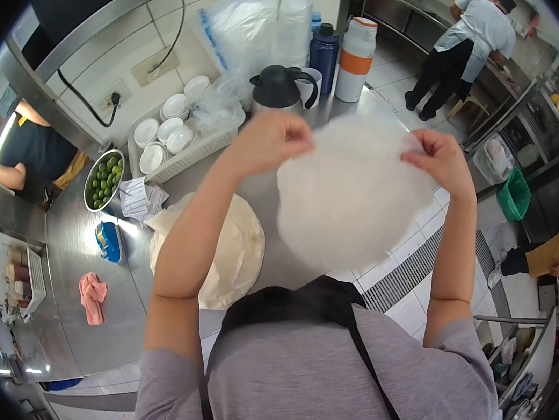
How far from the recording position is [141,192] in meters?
0.42

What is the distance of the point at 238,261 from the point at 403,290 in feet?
4.25

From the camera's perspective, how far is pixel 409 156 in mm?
243

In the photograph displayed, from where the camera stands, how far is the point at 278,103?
1.394 ft

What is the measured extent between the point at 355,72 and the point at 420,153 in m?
0.37

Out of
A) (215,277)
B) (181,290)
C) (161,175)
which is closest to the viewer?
(181,290)

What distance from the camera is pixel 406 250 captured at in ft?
4.25

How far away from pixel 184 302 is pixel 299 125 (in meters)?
0.27

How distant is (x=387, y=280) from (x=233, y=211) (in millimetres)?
1220

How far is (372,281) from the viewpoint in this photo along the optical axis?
1.26 metres

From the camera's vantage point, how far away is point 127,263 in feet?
1.53

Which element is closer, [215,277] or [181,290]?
[181,290]

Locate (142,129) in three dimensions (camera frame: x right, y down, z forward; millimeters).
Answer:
(-364, -210, 452)

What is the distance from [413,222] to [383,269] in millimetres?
439

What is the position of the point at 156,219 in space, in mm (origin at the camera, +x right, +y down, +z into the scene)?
(-279, 21, 429)

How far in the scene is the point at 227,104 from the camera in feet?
1.42

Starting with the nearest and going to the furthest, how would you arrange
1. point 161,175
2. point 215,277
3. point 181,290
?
point 181,290, point 215,277, point 161,175

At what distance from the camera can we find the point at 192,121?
494 mm

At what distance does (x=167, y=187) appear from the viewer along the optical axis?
0.54 m

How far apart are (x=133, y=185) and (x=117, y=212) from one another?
0.17m

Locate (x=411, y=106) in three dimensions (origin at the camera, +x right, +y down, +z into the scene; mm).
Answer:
(1329, -1058, 1701)
